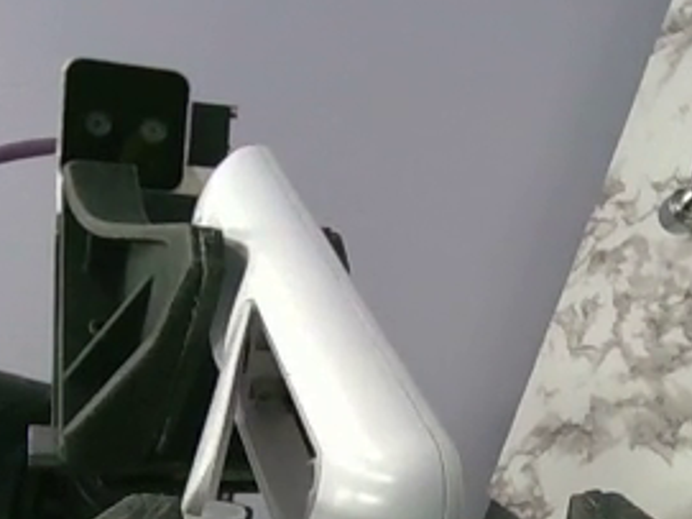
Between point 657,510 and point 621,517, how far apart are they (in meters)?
0.385

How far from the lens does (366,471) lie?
147 millimetres

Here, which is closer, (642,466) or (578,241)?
(642,466)

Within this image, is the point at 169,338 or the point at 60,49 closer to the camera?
the point at 169,338

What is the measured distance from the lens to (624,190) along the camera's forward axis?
668 mm

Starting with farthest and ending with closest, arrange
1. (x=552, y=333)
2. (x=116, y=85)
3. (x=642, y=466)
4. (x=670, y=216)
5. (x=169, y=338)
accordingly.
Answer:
(x=552, y=333) → (x=670, y=216) → (x=642, y=466) → (x=116, y=85) → (x=169, y=338)

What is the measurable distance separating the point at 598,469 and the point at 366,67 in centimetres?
33.6

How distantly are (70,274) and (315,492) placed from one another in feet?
0.526

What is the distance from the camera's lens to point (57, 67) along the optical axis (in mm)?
701

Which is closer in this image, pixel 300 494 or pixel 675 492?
pixel 300 494

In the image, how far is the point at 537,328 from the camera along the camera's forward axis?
75.0 centimetres

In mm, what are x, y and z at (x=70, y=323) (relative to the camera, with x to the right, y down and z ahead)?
(-76, 18, 284)

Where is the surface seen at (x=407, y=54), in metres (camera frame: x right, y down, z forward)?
(0.045, -0.144, 0.738)

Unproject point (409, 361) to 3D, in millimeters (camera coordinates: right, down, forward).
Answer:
(48, 76, 737)

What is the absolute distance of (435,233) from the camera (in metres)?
0.740

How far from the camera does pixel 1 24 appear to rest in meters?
0.696

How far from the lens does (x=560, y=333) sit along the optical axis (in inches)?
26.81

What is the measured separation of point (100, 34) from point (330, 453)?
601mm

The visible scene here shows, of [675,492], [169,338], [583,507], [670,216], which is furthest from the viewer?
[670,216]

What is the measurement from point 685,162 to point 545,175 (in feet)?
0.532

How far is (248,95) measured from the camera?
2.365ft

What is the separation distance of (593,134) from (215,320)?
0.587 metres

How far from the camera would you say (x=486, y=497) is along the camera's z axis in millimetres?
743
